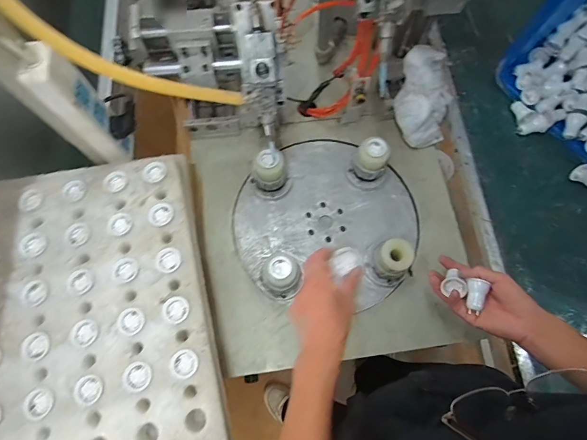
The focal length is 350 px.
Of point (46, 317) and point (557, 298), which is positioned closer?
point (46, 317)

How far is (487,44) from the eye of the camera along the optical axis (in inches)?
29.40

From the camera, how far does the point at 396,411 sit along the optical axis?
1.195ft

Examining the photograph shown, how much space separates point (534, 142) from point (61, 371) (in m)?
0.85

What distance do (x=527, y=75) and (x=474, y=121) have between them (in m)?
0.13

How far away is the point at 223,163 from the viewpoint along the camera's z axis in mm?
718

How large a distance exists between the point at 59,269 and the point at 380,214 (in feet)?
1.74

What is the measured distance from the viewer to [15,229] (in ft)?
1.74

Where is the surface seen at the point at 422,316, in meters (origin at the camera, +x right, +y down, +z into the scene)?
(0.226, 0.168, 0.615)

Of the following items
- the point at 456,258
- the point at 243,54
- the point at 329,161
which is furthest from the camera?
the point at 329,161

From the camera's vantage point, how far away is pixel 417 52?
645 millimetres

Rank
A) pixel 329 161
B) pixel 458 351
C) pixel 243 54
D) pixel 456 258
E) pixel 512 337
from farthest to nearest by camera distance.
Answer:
1. pixel 329 161
2. pixel 456 258
3. pixel 458 351
4. pixel 243 54
5. pixel 512 337

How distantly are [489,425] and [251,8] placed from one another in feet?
1.75

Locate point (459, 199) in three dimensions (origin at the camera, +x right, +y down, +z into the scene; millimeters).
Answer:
(312, -39, 657)

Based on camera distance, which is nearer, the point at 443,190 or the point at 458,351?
the point at 458,351

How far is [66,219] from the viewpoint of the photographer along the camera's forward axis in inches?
20.98

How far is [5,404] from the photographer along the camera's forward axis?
1.508 ft

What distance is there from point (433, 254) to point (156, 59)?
0.60 metres

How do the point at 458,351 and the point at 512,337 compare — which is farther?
the point at 458,351

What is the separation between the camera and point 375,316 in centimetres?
61.8

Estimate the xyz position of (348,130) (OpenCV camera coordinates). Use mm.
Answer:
(116, -189, 747)

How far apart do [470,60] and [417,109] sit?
0.617 ft

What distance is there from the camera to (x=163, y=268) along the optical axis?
1.679 ft
